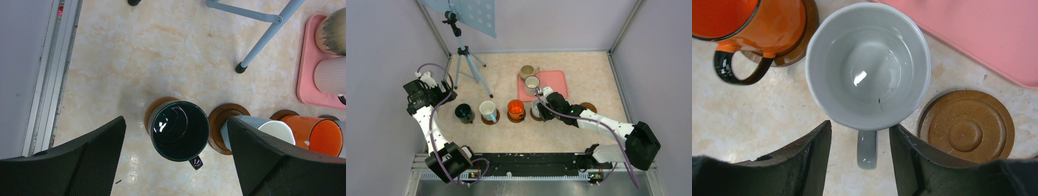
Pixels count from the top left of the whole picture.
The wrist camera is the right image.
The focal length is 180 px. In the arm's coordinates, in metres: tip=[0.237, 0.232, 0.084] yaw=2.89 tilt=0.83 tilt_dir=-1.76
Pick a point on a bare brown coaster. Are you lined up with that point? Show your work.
Bare brown coaster: pixel (966, 127)
Where the gripper would land, going straight down: (860, 123)
Error right in the picture ≈ 0.122 m
Error up in the picture ≈ -0.014 m
Picture right, in the arm's axes = (cos(yaw), sin(yaw)) = (cos(2.89), sin(2.89)) = (-0.969, 0.249)
Picture up, in the arm's axes = (-sin(yaw), cos(yaw)) = (-0.249, -0.969)
Move = error right * picture right + error up * picture up = 0.122 * (-0.969, 0.249) + (-0.014) * (-0.249, -0.969) = (-0.115, 0.044) m
New position = tip + move = (0.237, 0.232) + (-0.115, 0.044) = (0.122, 0.276) m
Length of the move = sqrt((-0.115)^2 + 0.044^2) = 0.123 m
Lined up (within 0.02 m)? 0.123 >= 0.02, so no
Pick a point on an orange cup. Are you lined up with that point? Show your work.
Orange cup: pixel (753, 21)
Where the gripper would land, going straight down: (860, 123)
Error right in the picture ≈ -0.078 m
Error up in the picture ≈ 0.078 m
Picture right, in the arm's axes = (cos(yaw), sin(yaw)) = (cos(2.89), sin(2.89)) = (-0.969, 0.249)
Picture up, in the arm's axes = (-sin(yaw), cos(yaw)) = (-0.249, -0.969)
Move = error right * picture right + error up * picture up = -0.078 * (-0.969, 0.249) + 0.078 * (-0.249, -0.969) = (0.056, -0.095) m
New position = tip + move = (0.237, 0.232) + (0.056, -0.095) = (0.293, 0.137) m
Length of the move = sqrt(0.056^2 + (-0.095)^2) = 0.110 m
Lined up (within 0.02 m)? 0.110 >= 0.02, so no
